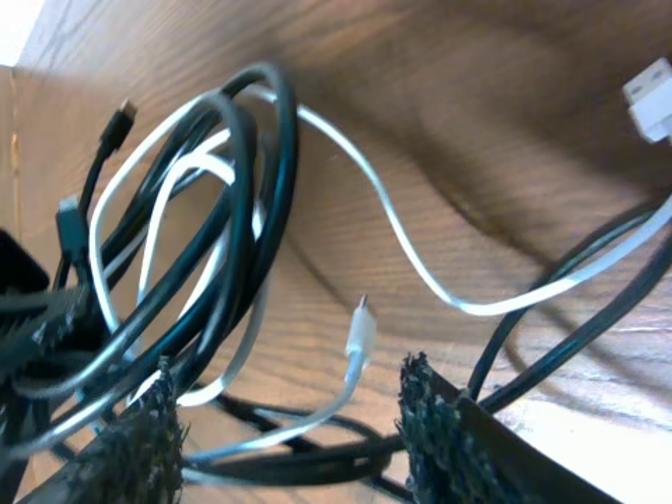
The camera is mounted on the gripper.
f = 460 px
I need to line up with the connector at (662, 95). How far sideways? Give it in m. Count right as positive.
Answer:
0.114
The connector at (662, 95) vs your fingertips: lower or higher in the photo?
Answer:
higher
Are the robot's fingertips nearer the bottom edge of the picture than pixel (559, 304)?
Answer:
yes
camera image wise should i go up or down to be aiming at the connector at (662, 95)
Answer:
up
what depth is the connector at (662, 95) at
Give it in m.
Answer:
0.133
